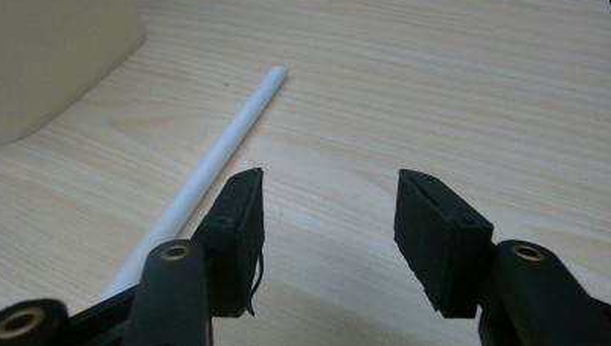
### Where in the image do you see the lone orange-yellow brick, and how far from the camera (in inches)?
I don't see any lone orange-yellow brick in this image.

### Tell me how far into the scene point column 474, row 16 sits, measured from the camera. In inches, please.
10.5 in

